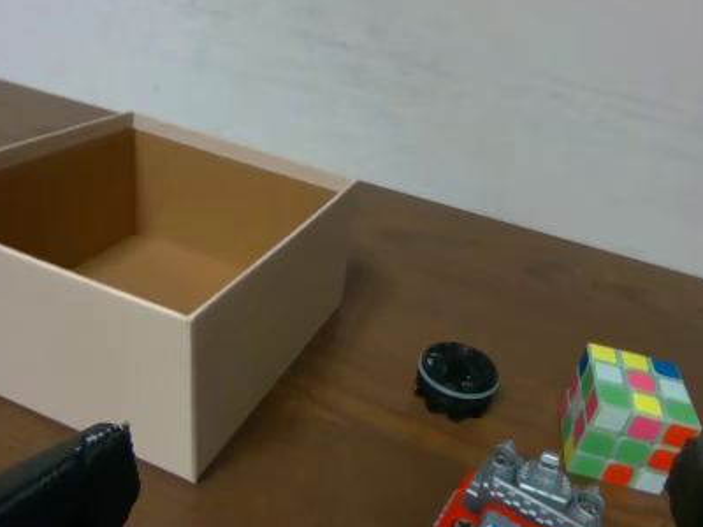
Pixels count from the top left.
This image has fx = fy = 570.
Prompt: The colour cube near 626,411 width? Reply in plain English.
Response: A grasp on the colour cube near 626,411 requires a jaw opening of about 2.9 inches.

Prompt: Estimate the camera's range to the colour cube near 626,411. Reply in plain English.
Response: The photo places the colour cube near 626,411 at a depth of 11.8 inches.

